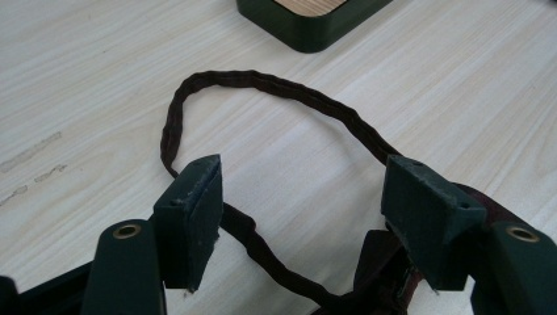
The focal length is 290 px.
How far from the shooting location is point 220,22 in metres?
0.236

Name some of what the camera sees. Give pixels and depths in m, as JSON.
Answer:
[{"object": "strap", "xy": [263, 89], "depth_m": 0.197}, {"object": "bow", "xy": [381, 261], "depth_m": 0.102}]

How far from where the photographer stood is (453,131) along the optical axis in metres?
0.177

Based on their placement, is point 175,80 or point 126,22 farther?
point 126,22

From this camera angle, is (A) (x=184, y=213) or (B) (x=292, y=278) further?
(B) (x=292, y=278)

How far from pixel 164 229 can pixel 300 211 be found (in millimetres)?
95

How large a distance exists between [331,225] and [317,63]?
120 mm

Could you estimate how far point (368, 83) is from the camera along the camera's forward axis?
19.9cm

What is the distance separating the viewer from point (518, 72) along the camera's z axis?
19.9 cm

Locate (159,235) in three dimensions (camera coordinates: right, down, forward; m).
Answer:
(-0.029, 0.019, 0.070)

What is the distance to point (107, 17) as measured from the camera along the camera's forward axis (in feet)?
0.807

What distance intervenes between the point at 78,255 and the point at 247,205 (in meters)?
0.092

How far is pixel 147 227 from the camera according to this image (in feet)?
0.224

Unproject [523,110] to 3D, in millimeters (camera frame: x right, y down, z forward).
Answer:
(158, -30, 183)

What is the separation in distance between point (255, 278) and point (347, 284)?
45 mm

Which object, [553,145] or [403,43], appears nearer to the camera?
[553,145]

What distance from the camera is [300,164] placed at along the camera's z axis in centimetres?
17.0

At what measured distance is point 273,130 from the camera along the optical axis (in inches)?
7.17
